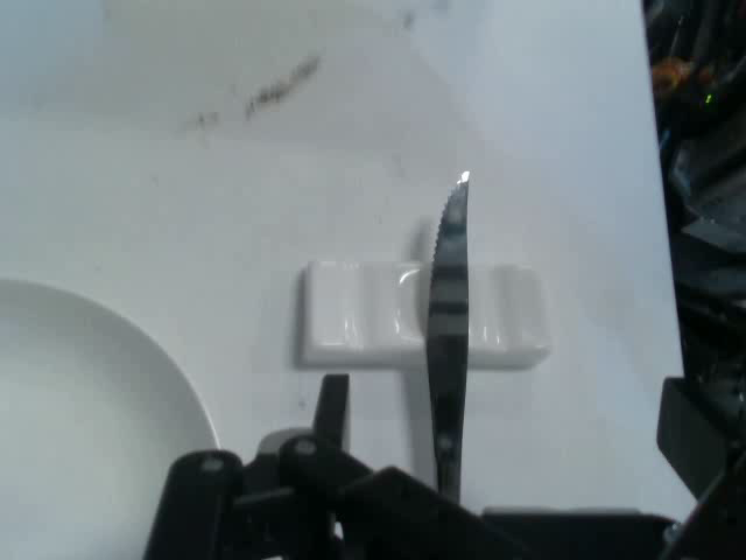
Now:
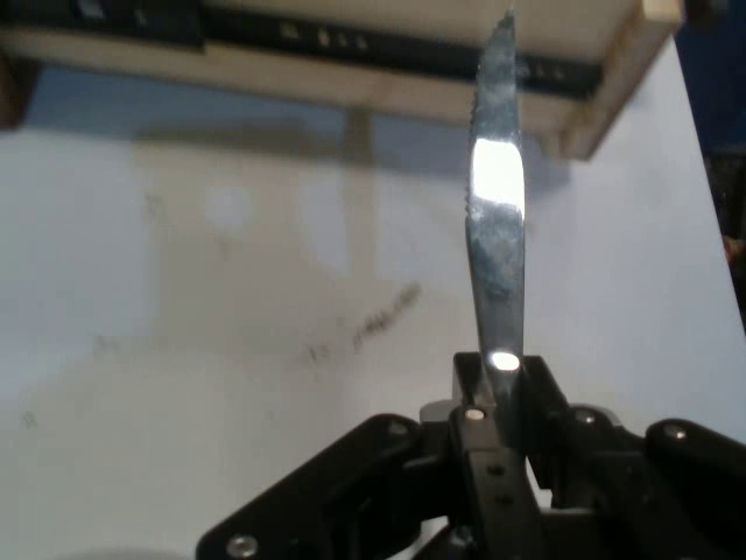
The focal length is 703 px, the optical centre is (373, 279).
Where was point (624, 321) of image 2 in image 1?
[531, 110]
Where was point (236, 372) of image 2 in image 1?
[116, 131]
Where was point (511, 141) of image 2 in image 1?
out of view
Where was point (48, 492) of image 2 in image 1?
out of view
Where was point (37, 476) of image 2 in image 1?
out of view
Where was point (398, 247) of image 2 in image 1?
[300, 16]
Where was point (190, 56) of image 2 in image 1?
out of view
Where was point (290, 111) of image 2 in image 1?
out of view
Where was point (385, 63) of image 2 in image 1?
out of view
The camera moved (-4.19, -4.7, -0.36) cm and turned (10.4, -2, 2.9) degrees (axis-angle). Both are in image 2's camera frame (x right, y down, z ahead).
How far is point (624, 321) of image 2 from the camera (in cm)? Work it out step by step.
In image 1: (531, 110)
Lens distortion: small
With the camera's turn undone = (531, 110) rotated by (-10.4, 2, -2.9) degrees = (547, 232)
Disparity in y = 232 - 321 = -89 px
Pixels from centre = 232 - 279 = -47 px
Depth = (focal length * move down - pixels from centre * move ahead) / disparity = (703 * (-4.7) - (-47) * (-0.36)) / (-89) = (-3304.1 - 16.92) / (-89) = -3321.02 / (-89) = 37.3 cm
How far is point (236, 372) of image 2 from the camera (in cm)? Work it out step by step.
In image 1: (116, 131)
Lens distortion: small
With the camera's turn undone = (116, 131) rotated by (-10.4, 2, -2.9) degrees = (144, 274)
Disparity in y = 274 - 372 = -98 px
Pixels from centre = 274 - 279 = -5 px
Depth = (focal length * move down - pixels from centre * move ahead) / disparity = (703 * (-4.7) - (-5) * (-0.36)) / (-98) = (-3304.1 - 1.8) / (-98) = -3305.9 / (-98) = 33.7 cm
